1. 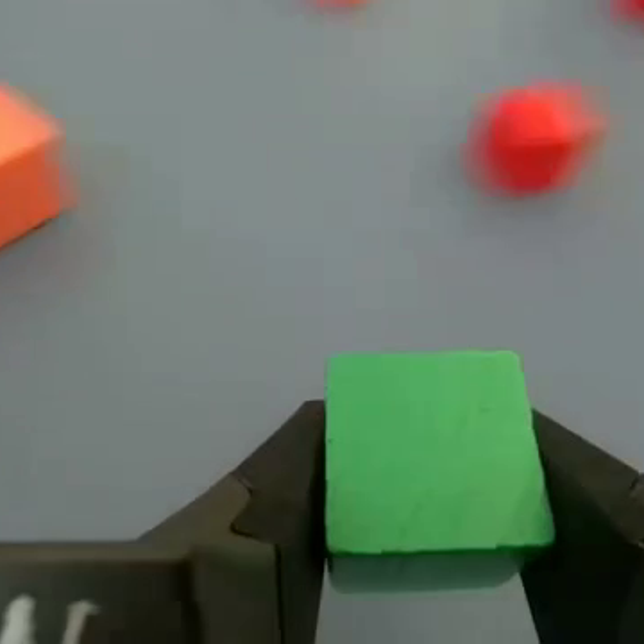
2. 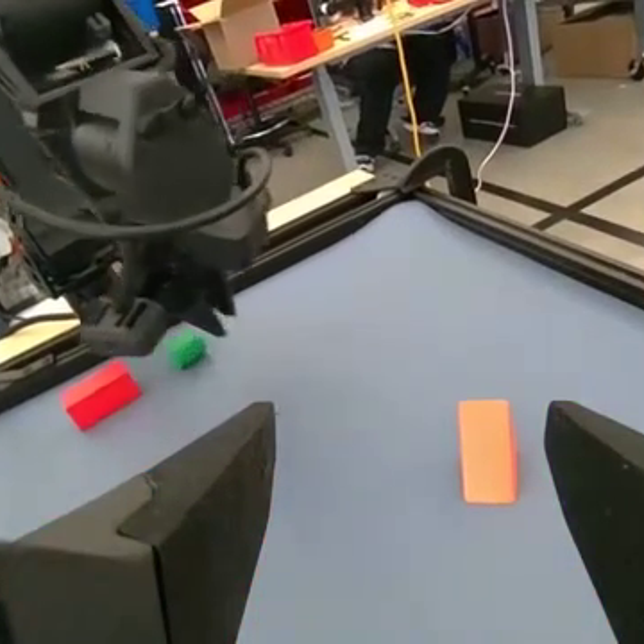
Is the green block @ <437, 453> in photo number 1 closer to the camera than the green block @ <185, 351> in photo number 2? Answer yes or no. Yes.
